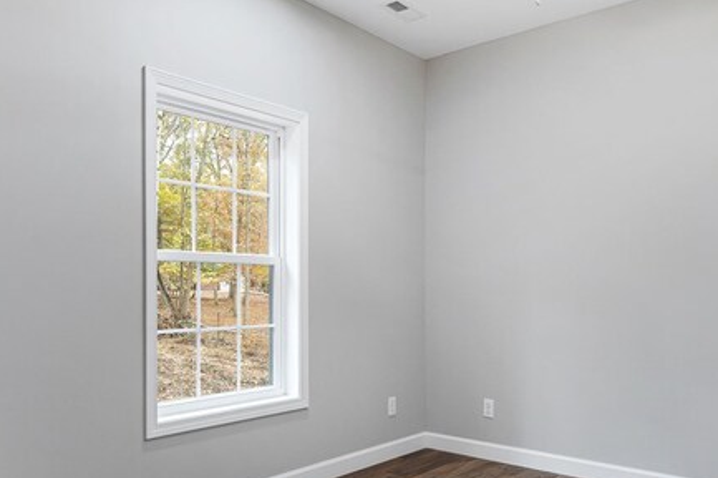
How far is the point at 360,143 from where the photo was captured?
4.17 meters

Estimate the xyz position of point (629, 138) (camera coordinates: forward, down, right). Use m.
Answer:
(3.76, -0.59, 1.61)

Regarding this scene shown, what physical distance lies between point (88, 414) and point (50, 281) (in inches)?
23.4

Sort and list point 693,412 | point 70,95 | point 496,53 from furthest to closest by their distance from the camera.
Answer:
point 496,53 > point 693,412 > point 70,95

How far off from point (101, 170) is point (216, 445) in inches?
57.4

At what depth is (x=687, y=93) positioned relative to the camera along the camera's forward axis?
356 cm

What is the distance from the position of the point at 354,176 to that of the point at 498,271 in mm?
1171

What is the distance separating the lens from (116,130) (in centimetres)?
288

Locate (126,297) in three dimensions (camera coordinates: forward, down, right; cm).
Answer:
(285, 27, -105)

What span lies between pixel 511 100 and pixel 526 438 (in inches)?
88.5

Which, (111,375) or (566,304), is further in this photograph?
(566,304)

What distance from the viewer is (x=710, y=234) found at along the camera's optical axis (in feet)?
11.3

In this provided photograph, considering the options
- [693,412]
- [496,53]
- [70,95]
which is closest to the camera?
[70,95]

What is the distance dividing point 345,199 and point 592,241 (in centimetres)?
155

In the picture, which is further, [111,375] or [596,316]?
[596,316]

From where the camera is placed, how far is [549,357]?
13.1 ft

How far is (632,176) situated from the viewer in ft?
12.2

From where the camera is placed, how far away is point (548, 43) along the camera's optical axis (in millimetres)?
4121

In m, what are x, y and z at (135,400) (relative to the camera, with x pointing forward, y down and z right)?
(2.85, 0.74, -1.02)

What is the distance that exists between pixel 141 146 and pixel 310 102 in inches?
47.3

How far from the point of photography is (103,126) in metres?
2.83

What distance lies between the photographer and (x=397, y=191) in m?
4.45

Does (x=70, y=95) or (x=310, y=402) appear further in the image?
(x=310, y=402)
